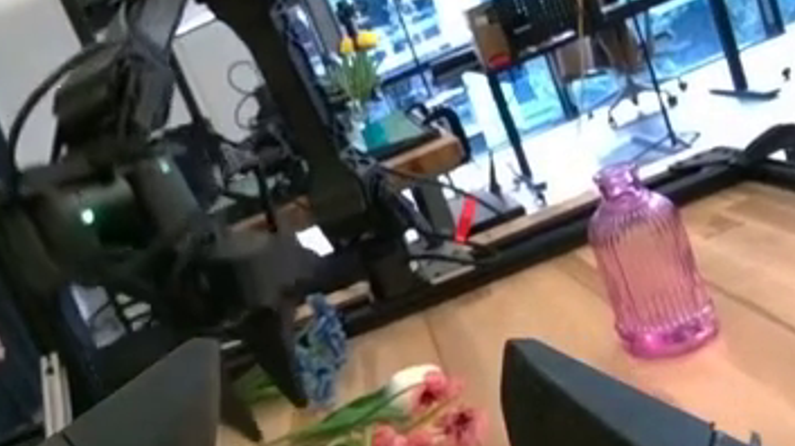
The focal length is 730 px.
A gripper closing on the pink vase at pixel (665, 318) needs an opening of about 5.7 centimetres.
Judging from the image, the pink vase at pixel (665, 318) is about 13.2 centimetres long.
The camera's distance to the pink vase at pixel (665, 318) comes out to 48.2 centimetres.
